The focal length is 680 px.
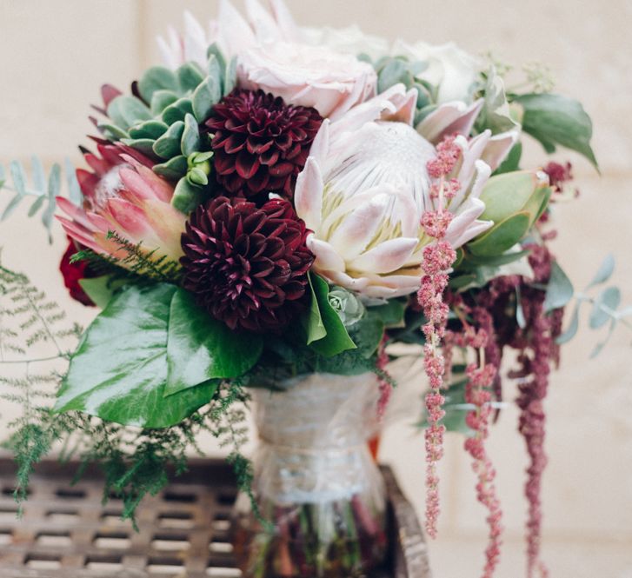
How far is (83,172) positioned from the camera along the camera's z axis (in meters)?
0.47

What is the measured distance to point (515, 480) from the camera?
41.6 inches

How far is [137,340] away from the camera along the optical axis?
16.8 inches

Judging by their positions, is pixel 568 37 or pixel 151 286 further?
pixel 568 37

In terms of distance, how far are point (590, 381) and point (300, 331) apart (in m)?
0.72

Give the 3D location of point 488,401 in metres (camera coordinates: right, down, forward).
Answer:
(0.12, 0.08, 0.49)

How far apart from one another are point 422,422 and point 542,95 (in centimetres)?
31

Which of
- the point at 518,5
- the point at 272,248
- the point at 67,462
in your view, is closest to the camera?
the point at 272,248

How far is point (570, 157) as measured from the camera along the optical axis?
99 centimetres

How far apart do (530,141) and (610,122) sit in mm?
113

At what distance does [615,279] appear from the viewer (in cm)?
100

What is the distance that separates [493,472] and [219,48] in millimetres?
353

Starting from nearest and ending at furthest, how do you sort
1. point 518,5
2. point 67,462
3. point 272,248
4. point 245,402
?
point 272,248, point 245,402, point 67,462, point 518,5

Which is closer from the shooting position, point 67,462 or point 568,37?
point 67,462

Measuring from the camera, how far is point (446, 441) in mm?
1037

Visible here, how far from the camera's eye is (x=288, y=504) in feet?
1.93

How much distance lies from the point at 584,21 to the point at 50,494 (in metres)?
0.90

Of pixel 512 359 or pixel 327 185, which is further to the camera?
pixel 512 359

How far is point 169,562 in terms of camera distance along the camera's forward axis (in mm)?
583

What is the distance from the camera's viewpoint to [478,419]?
18.2 inches

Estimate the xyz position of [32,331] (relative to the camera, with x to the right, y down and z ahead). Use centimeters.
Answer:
(-39, 6, 93)

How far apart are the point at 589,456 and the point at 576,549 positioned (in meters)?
0.16

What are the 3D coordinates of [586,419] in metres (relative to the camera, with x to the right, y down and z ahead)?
(0.41, 0.20, 1.04)
